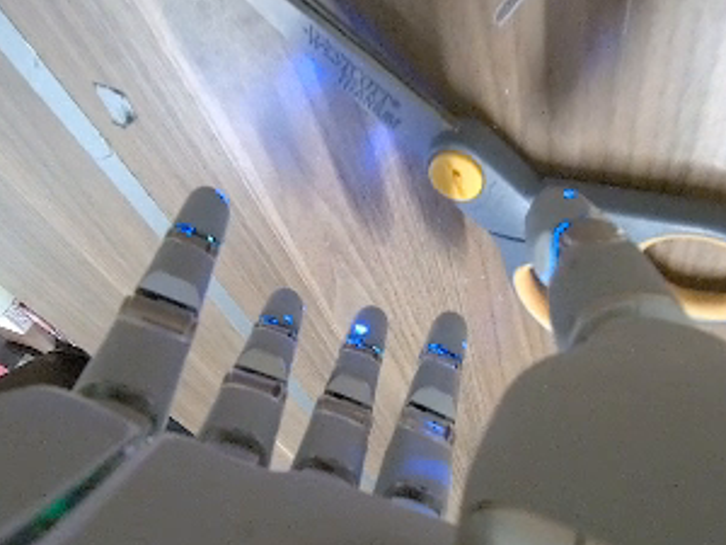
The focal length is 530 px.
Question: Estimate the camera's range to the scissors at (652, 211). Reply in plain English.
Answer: 15.4 centimetres or so.

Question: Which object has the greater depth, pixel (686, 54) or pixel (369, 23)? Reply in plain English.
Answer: Pixel (369, 23) lies farther out.

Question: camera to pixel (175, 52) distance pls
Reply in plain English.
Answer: It's roughly 19.7 centimetres from the lens.

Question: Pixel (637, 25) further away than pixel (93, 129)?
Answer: no

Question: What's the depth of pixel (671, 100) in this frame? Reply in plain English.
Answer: Around 13.6 centimetres.

